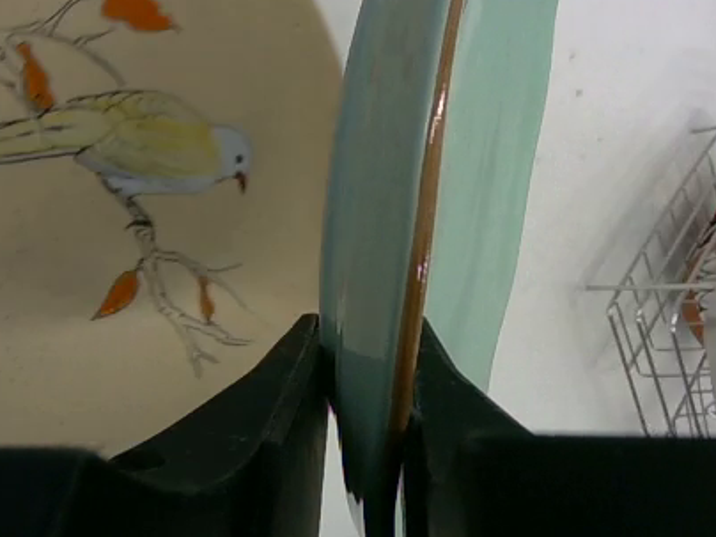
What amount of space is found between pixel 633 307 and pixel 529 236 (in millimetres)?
175

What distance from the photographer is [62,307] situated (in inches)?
9.24

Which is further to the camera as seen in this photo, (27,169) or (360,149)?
(27,169)

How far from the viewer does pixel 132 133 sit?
24.4 centimetres

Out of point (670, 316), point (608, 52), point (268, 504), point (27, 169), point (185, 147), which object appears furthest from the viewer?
point (670, 316)

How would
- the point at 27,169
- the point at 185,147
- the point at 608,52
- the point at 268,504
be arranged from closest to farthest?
1. the point at 268,504
2. the point at 27,169
3. the point at 185,147
4. the point at 608,52

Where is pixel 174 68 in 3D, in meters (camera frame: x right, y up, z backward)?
(-0.066, 0.073, -0.252)

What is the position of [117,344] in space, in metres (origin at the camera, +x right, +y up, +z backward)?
(-0.084, -0.027, -0.248)

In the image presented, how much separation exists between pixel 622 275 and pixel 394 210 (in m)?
0.501

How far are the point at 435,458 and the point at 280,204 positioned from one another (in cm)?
22.2

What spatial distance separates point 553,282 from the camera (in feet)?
1.594

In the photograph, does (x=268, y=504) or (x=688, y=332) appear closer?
(x=268, y=504)

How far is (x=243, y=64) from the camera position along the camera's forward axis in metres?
0.269

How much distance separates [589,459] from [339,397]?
88 millimetres

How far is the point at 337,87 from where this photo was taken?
0.950 feet

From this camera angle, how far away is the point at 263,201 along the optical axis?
283 millimetres

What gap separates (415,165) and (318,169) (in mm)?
195

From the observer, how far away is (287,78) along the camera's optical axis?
27.9 cm

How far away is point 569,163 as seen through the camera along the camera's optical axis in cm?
48.6

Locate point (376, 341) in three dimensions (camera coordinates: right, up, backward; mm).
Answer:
(3, -11, -109)

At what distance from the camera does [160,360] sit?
25.8 cm

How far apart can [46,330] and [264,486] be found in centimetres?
18.8

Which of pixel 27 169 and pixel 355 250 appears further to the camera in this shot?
pixel 27 169
